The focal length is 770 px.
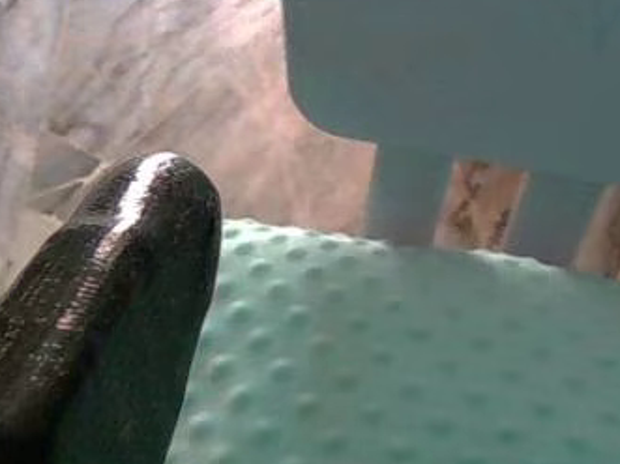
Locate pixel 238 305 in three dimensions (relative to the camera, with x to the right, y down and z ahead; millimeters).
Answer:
(-33, 35, 385)

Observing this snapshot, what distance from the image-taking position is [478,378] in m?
0.35

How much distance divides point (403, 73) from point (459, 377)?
0.16 meters

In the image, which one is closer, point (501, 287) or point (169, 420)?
point (169, 420)

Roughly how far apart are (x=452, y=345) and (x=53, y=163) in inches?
29.90

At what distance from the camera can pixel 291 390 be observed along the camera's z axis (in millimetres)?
351

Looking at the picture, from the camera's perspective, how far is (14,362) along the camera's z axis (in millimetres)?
66

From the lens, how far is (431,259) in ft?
1.33

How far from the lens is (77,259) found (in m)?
0.08

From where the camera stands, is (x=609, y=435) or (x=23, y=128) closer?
(x=609, y=435)

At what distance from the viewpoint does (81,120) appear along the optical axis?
1042mm

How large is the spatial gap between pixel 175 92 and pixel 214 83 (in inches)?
2.20

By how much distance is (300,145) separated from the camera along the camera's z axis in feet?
3.38

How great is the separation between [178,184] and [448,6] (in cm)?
30.6

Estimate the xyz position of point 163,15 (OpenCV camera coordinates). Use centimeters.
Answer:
(-21.7, -32.6, 116.2)

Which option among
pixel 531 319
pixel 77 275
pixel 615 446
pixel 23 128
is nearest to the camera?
pixel 77 275

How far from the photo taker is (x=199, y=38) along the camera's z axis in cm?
113.7
